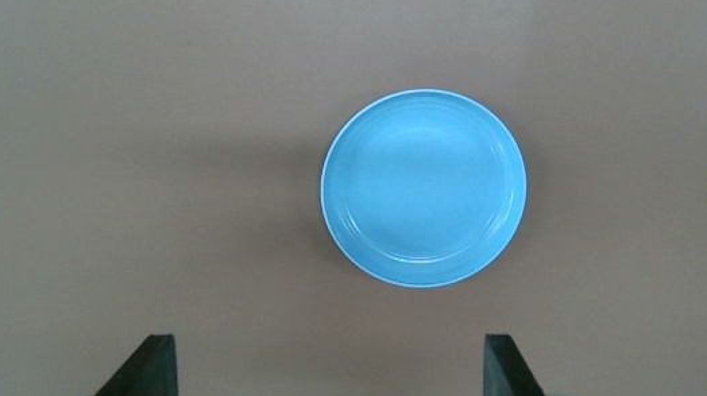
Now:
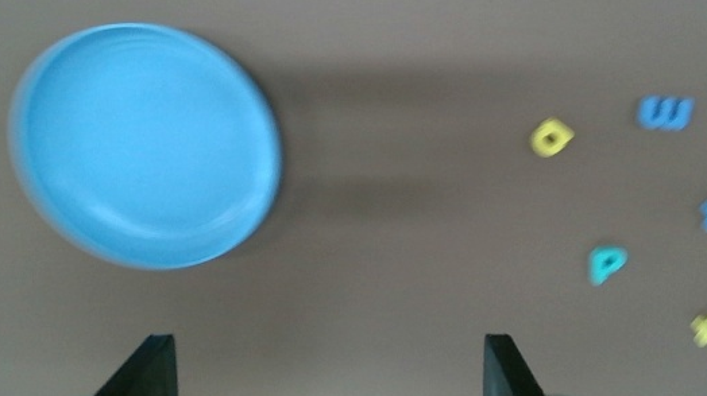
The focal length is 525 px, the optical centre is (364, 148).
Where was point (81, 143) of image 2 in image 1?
[359, 180]
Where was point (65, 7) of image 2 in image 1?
[366, 73]
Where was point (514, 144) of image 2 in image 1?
[701, 196]
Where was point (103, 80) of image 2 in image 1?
[387, 130]
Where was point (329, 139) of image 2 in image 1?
[556, 186]
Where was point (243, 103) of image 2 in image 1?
[499, 154]
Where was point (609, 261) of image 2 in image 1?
out of view
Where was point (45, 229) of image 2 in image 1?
[309, 251]
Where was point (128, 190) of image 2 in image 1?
[390, 221]
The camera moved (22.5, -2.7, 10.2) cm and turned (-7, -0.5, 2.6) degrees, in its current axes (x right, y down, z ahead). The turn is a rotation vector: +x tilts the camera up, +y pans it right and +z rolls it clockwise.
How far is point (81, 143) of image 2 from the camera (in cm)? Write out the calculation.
Same point in image 1: (359, 180)
Lens distortion: small
Corrected for the turn = (359, 180) rotated by (7, 0.5, -2.6) degrees = (364, 116)
Shift in x = 364 - 81 = 283 px
Pixels from centre = 364 - 364 = 0 px
Depth = (focal length · move right - pixels from centre · move ahead) / shift = (525 · 22.5 - 0 · 10.2) / 283 = (11812.5 - 0) / 283 = 11812.5 / 283 = 41.7 cm
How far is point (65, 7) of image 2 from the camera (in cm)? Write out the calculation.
Same point in image 1: (366, 73)
Lens distortion: small
Corrected for the turn = (366, 73) rotated by (7, 0.5, -2.6) degrees = (366, 6)
Shift in x = 366 - 65 = 301 px
Pixels from centre = 366 - 364 = 2 px
Depth = (focal length · move right - pixels from centre · move ahead) / shift = (525 · 22.5 - 2 · 10.2) / 301 = (11812.5 - 20.4) / 301 = 11792.1 / 301 = 39.2 cm
